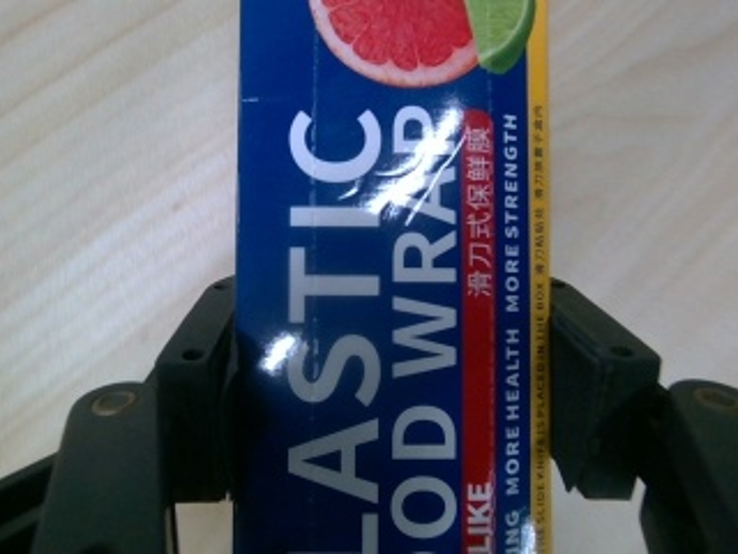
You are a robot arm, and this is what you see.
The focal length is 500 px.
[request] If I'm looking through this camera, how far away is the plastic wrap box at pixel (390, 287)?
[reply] 8.4 cm, roughly.
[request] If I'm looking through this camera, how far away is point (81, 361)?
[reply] 13.0 cm, roughly.
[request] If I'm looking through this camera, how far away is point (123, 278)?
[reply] 13.2 cm, roughly.
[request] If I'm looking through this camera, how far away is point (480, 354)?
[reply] 8.4 cm, roughly.
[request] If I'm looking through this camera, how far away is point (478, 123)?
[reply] 8.7 cm, roughly.
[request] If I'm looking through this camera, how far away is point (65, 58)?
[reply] 12.6 cm, roughly.
